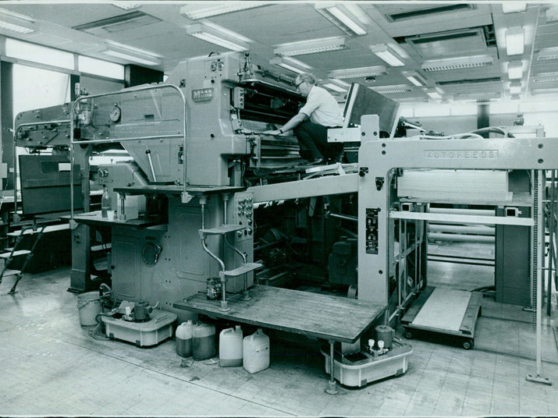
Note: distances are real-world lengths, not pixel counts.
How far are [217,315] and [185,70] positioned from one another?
6.91ft

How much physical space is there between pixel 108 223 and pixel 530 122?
53.7 feet

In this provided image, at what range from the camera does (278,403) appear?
8.75ft

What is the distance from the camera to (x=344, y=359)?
9.46 feet

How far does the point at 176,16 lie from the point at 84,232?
366 centimetres

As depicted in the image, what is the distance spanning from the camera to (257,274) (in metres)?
4.43

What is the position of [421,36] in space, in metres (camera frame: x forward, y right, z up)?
(7.72, 2.50, 3.02)

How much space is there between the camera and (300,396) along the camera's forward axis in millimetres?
2754

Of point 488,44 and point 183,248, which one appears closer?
point 183,248

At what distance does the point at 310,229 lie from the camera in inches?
196

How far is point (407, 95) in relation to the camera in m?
14.0

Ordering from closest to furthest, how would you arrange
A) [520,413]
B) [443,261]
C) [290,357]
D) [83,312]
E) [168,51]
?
[520,413] < [290,357] < [83,312] < [443,261] < [168,51]

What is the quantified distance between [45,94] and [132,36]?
6.76ft

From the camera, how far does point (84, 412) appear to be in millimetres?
2609

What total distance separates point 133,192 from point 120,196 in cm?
26

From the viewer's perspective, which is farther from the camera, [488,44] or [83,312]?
[488,44]

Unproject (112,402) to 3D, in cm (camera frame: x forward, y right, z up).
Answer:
(272, -102, -118)

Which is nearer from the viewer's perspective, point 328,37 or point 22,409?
point 22,409

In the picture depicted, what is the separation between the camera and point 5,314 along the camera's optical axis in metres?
4.35

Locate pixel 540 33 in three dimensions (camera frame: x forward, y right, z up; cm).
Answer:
(753, 448, 300)

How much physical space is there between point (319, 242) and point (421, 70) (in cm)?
710

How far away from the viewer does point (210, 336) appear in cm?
333

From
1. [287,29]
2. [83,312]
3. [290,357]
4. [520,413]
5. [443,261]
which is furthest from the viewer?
[287,29]
